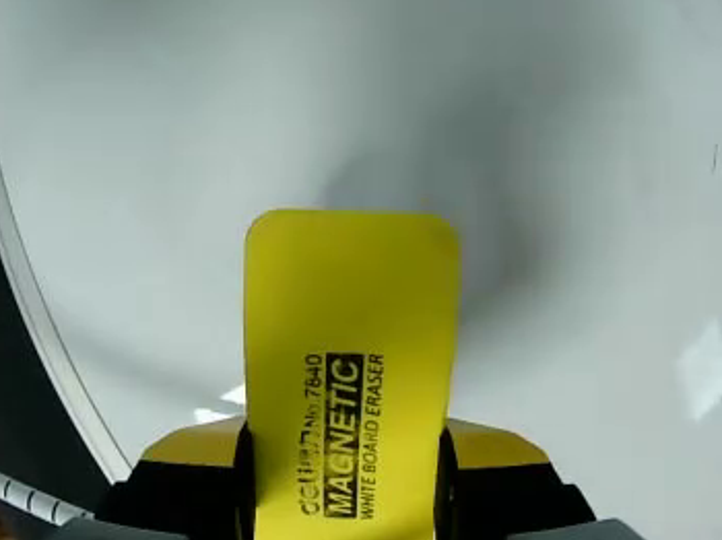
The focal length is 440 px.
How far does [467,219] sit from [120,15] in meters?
0.19

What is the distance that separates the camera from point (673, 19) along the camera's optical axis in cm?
16.8

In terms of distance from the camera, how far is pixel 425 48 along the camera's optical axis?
0.17m

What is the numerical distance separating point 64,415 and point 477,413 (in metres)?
0.19

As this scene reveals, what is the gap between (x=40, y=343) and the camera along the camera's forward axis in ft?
0.54

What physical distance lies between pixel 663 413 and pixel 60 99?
1.100 ft

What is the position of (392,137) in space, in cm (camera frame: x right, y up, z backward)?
(1.3, 5.2, -16.6)

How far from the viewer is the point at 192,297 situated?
16.5 centimetres

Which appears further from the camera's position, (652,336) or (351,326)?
(652,336)

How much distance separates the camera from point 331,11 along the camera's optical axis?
0.16m

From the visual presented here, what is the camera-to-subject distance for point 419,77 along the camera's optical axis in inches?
6.52

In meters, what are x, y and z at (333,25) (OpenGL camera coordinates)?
(-0.011, 0.104, -0.164)

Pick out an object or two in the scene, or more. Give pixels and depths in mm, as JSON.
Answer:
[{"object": "yellow eraser", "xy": [347, 394], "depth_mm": 96}]

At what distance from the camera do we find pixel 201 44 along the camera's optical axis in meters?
0.16

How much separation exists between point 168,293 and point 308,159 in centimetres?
7.9

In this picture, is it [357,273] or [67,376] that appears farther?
[67,376]

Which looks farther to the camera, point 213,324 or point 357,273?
point 213,324

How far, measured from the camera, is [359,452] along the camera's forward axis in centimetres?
9.7
